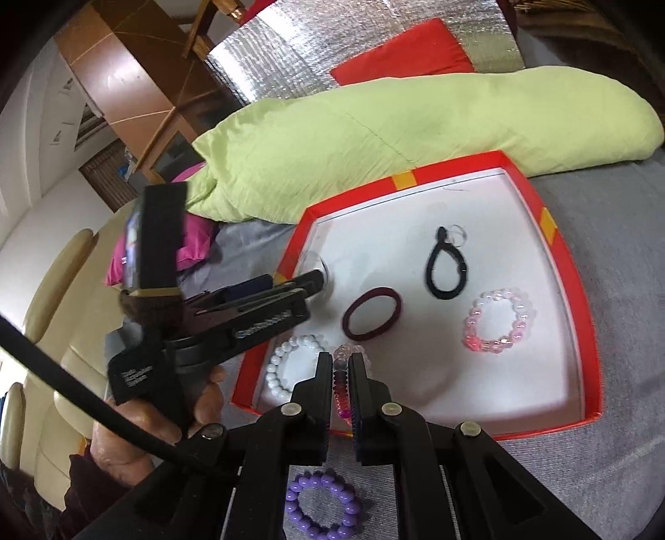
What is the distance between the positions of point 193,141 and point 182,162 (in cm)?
13.1

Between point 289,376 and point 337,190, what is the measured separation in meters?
0.241

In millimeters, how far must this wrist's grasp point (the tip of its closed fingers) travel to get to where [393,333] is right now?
70

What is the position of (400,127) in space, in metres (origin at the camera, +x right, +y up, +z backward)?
(0.073, 0.191, -0.244)

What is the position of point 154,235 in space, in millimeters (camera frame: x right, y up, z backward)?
(-91, 29, -101)

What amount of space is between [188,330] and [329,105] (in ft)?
1.030

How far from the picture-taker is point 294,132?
0.955 ft

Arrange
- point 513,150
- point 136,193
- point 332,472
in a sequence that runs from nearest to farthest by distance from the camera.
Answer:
point 332,472, point 513,150, point 136,193

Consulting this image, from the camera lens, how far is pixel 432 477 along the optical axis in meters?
0.046

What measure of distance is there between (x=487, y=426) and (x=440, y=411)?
3.2cm

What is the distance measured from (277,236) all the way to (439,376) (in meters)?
0.359

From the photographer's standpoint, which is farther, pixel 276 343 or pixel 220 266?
pixel 220 266

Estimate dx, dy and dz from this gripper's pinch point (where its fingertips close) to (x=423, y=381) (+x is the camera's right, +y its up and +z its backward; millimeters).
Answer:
(55, -21, -22)

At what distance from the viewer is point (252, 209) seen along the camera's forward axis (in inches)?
14.42

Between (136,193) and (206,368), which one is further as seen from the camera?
(136,193)

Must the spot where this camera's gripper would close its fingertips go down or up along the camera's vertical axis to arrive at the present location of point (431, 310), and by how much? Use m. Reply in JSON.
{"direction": "up", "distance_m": 0.024}

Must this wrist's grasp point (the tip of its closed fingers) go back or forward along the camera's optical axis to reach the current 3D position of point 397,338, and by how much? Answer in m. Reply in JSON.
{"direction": "forward", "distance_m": 0.052}

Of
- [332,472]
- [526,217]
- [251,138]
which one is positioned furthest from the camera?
[251,138]

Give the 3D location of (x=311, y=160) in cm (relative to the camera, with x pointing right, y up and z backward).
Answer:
(-3.3, 17.1, -30.0)

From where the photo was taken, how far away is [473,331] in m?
0.148

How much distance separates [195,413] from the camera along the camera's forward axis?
0.114m

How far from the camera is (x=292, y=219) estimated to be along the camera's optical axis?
38.1 cm

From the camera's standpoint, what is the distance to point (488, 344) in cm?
13.8

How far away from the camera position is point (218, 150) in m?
0.373

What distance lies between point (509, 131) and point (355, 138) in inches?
7.19

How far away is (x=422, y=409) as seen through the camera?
0.141 meters

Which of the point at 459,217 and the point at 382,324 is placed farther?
the point at 459,217
